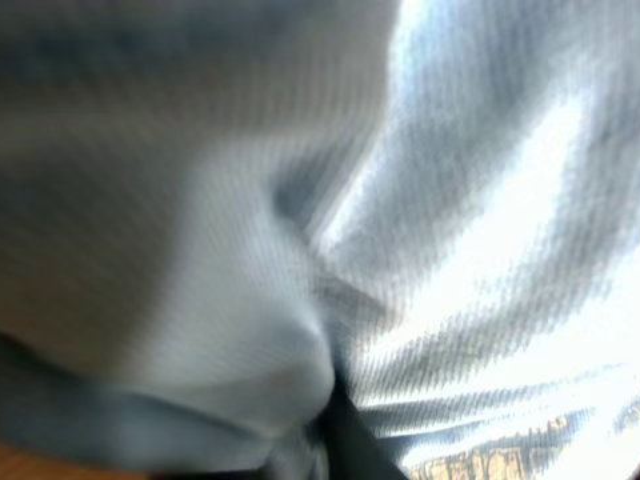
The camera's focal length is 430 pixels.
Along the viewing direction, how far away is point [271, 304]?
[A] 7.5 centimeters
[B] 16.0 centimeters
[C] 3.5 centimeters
A

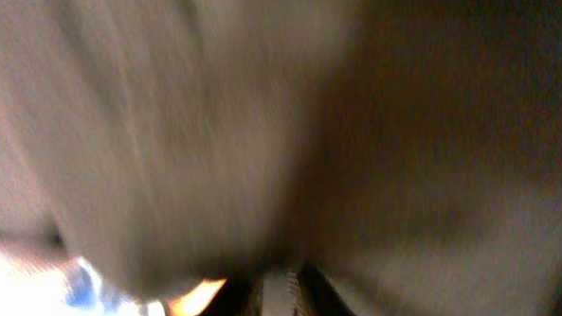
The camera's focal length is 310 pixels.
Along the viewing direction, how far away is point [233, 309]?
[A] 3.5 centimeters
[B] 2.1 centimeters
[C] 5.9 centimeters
C

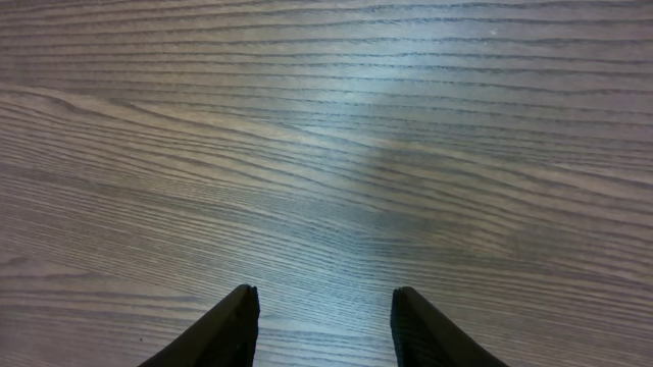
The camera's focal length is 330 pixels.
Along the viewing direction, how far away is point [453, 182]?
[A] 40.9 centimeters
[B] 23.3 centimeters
B

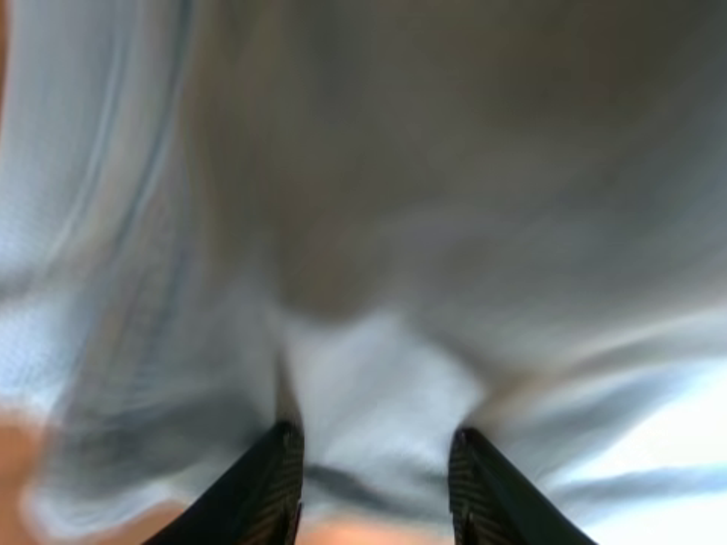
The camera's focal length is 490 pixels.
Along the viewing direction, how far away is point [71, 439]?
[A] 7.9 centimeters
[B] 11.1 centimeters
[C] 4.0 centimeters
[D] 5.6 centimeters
B

